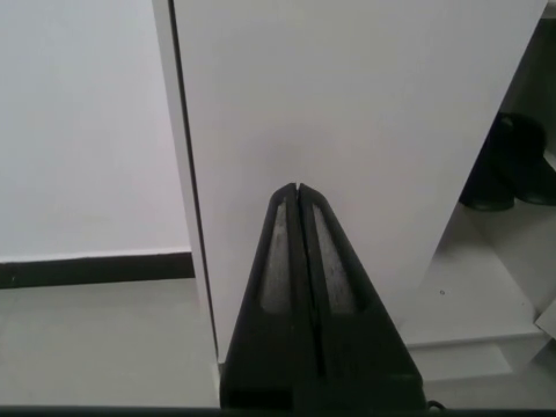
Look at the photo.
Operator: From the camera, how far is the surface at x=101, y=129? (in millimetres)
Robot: Around 521 millimetres.
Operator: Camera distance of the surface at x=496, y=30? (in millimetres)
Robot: Around 245 millimetres.
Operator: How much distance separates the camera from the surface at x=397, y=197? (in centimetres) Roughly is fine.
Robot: Around 33 centimetres.
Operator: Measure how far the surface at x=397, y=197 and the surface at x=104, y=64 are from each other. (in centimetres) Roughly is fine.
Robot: Around 38 centimetres.
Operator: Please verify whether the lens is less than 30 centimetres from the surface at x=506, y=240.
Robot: No.
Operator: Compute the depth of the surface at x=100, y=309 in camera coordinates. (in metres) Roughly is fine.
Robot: Around 0.67 metres.
